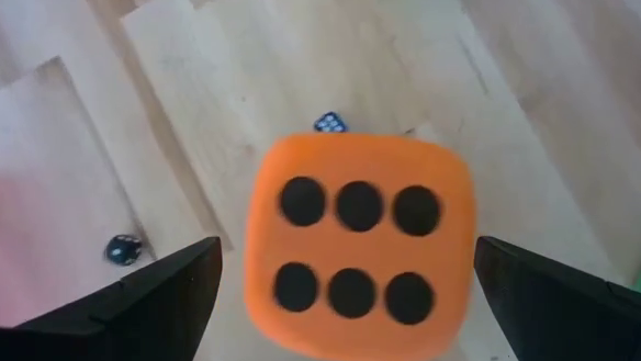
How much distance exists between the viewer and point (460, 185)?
0.382 feet

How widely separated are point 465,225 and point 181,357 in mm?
91

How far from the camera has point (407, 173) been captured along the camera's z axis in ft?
0.38

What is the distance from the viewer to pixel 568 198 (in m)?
0.19

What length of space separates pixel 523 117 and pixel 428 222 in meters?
0.12

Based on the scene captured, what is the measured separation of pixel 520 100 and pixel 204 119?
0.582 ft

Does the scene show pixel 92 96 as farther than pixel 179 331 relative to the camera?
Yes

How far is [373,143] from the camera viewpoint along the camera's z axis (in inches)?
4.75

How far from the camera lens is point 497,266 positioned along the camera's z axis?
0.10 metres

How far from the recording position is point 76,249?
20.9cm

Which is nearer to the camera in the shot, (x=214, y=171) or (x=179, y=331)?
(x=179, y=331)

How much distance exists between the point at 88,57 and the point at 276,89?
11.8 centimetres

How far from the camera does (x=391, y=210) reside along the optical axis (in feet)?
0.38

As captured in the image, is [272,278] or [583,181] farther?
[583,181]

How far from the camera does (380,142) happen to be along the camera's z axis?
0.12 m

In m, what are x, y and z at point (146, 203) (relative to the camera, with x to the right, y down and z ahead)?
(-0.102, 0.014, 0.207)

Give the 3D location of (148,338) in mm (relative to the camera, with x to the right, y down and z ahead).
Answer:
(-33, 31, 68)
